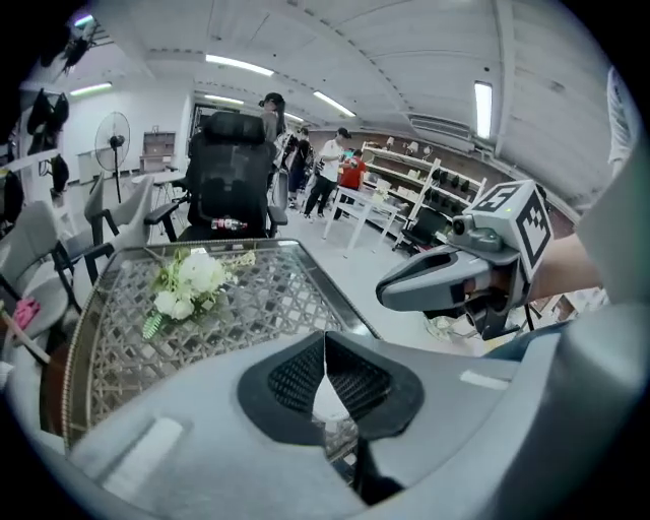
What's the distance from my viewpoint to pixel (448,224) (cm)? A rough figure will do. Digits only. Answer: 247
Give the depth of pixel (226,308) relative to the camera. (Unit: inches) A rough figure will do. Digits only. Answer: 11
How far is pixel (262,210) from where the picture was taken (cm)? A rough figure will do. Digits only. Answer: 96
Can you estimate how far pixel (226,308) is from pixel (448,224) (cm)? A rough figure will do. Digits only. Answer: 348
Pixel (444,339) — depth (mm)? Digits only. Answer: 1268
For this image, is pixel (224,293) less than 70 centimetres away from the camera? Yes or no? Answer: Yes.
